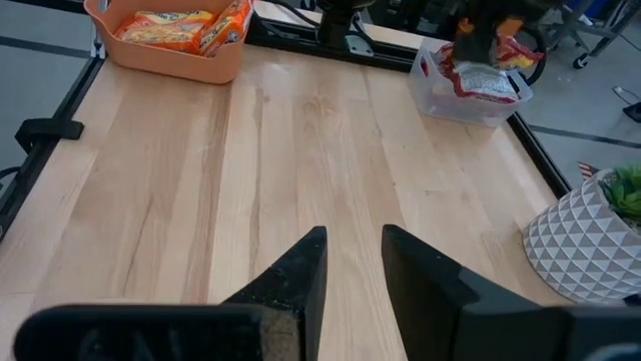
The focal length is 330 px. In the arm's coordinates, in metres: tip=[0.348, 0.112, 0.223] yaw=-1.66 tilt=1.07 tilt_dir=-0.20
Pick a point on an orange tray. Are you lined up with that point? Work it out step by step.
Orange tray: at (161, 52)
Where the gripper would land if it went straight down: below the image
Offset right in the image ≈ -0.200 m
Offset up in the image ≈ 0.364 m
Image right, in the arm's axes = (cos(yaw), sin(yaw)) = (cos(-1.66), sin(-1.66)) = (-0.089, -0.996)
Image up, in the arm's axes = (-sin(yaw), cos(yaw)) = (0.996, -0.089)
Move = offset right × image right + offset up × image up = -0.200 × (-0.089, -0.996) + 0.364 × (0.996, -0.089) = (0.380, 0.167) m
Goal = tip + move = (0.348, 0.112) + (0.380, 0.167) = (0.728, 0.279) m
Distance to move = √(0.380² + 0.167²) = 0.415 m
Lined up (within 0.02 m)? 0.415 ≥ 0.02, so no
